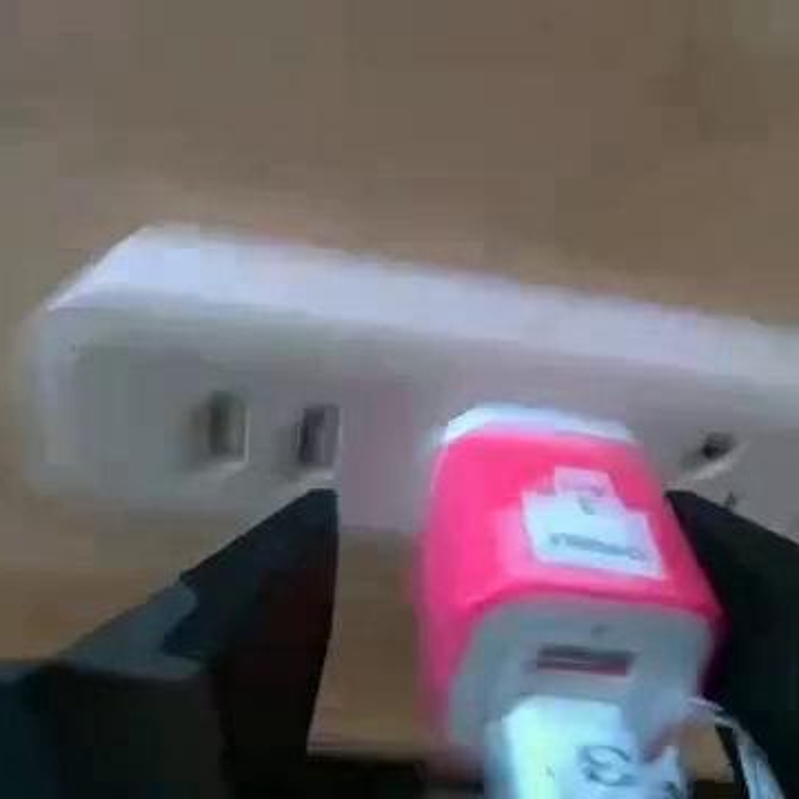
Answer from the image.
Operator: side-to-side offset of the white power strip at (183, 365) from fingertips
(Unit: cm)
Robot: Around 4.7 centimetres left.
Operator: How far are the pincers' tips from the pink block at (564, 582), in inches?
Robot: Something like 1.5 inches.
